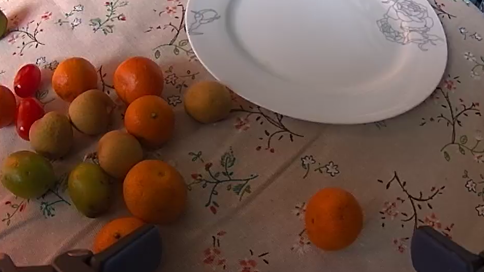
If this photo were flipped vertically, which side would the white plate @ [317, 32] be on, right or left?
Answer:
right
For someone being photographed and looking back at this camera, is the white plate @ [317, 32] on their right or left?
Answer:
left
